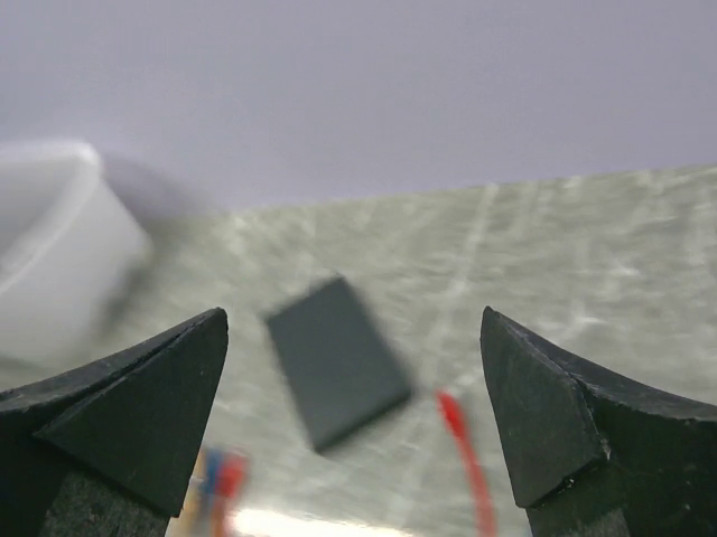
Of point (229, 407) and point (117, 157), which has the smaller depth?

Point (229, 407) is closest.

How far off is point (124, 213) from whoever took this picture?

Estimated at 602 millimetres.

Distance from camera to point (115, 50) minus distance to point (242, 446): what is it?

About 72 millimetres further away.

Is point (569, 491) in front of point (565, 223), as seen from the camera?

yes

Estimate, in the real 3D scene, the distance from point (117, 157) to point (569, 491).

682 millimetres or so.

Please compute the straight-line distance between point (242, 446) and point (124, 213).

It comes to 378 millimetres.

